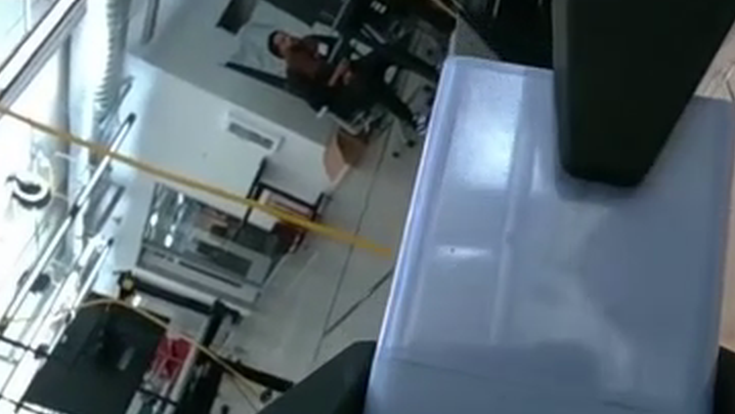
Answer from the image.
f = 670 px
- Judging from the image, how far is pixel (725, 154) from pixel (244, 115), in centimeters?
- 557.3 cm.
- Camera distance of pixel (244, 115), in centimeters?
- 552.5 cm.
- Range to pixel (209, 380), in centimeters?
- 300.6 cm.
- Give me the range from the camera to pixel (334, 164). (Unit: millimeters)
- 5794 mm.
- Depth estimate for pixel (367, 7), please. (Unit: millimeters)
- 4905 mm.
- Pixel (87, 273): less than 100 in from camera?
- Nope.
